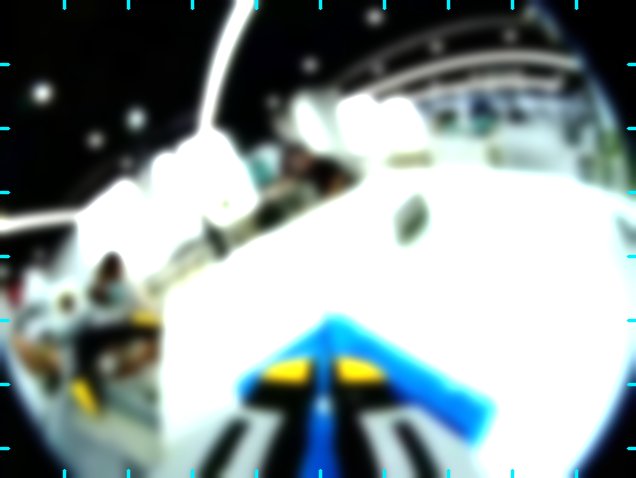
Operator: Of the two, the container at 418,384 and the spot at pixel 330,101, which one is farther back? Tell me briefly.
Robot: The spot at pixel 330,101 is farther.
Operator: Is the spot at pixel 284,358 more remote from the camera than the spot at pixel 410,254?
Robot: No.
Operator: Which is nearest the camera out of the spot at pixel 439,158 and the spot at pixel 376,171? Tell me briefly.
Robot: The spot at pixel 439,158, by the look of it.
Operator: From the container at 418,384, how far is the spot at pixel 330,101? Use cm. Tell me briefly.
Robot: Estimated: 428.6 centimeters.
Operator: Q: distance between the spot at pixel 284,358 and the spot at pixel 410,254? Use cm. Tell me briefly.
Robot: I get 26.6 centimeters.
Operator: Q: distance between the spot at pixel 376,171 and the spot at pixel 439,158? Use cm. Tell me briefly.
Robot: Roughly 100.4 centimeters in a straight line.
